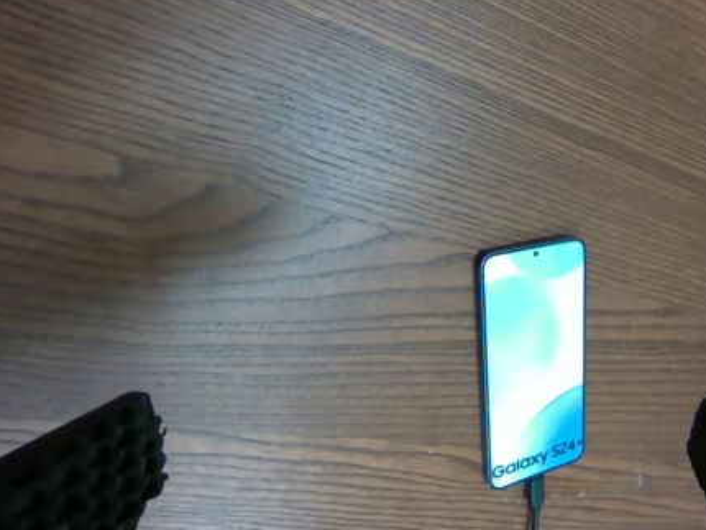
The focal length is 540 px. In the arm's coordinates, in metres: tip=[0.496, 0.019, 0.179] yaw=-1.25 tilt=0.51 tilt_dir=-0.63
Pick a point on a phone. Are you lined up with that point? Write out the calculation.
Phone: at (531, 273)
Going straight down, the gripper lands at: (257, 245)
Gap right in the image ≈ 0.155 m
Gap up in the image ≈ -0.025 m
Image right, in the arm's axes = (cos(yaw), sin(yaw)) = (cos(-1.25), sin(-1.25)) = (0.315, -0.949)
Image up, in the arm's axes = (-sin(yaw), cos(yaw)) = (0.949, 0.315)
Move = gap right × image right + gap up × image up = 0.155 × (0.315, -0.949) + (-0.025) × (0.949, 0.315) = (0.025, -0.155) m
Target = tip + move = (0.496, 0.019) + (0.025, -0.155) = (0.521, -0.136) m
Distance to move = √(0.025² + (-0.155)²) = 0.157 m
Lined up (within 0.02 m)? 0.157 ≥ 0.02, so no
